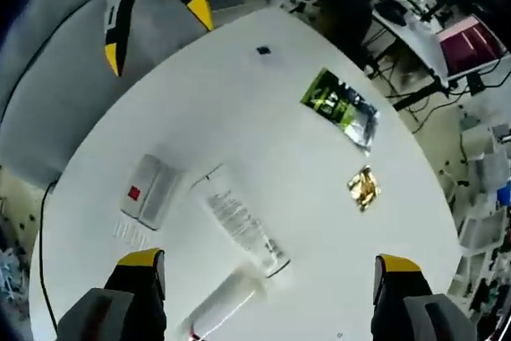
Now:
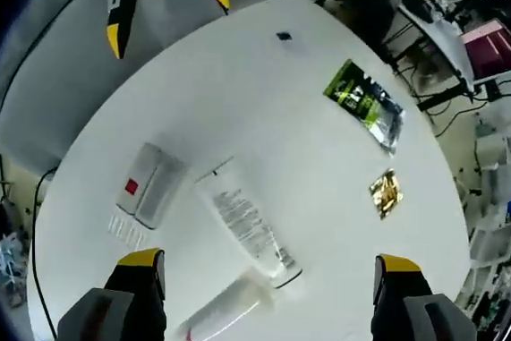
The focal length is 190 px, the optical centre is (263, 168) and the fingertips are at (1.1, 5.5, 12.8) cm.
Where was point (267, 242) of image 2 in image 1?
[257, 235]
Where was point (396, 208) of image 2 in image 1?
[375, 202]
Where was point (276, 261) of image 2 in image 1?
[266, 252]
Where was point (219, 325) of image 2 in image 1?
[220, 316]
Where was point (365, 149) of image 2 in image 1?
[341, 150]
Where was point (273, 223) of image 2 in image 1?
[261, 218]
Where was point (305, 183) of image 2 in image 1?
[287, 182]
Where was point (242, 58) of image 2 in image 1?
[226, 73]
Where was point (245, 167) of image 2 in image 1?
[235, 171]
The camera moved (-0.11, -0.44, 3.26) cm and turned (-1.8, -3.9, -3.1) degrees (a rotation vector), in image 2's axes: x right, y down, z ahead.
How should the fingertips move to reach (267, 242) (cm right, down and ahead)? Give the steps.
Same point in image 1: (257, 235)
Lens distortion: small
With the camera's turn undone = (257, 235) rotated by (1.8, 3.9, 3.1) degrees = (267, 228)
Shift in y = 228 - 242 = -14 px
Pixels from centre = 228 - 168 = 60 px
Depth = (focal length × move down - pixels from centre × move ahead) / shift = (190 × (-0.44) - 60 × 3.26) / (-14) = (-83.6 - 195.6) / (-14) = -279.2 / (-14) = 19.9 cm
Right of the camera ≈ 0.4 cm
Down from the camera ≈ 8.2 cm
From the fingertips = (right, down, depth) - fingertips = (0.4, 8.2, 19.9) - (1.1, 5.5, 12.8) = (-0.7, 2.7, 7.1) cm
Would closing now pinch that exact spot? no
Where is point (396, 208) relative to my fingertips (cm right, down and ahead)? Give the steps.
Same point in image 1: (375, 202)
Lens distortion: too large to triangulate
Estimated depth ≈ 25.9 cm
Right of the camera ≈ 22.7 cm
Down from the camera ≈ 6.9 cm
From the fingertips = (right, down, depth) - fingertips = (22.7, 6.9, 25.9) - (1.1, 5.5, 12.8) = (21.6, 1.4, 13.1) cm
Would closing now pinch that exact spot? no
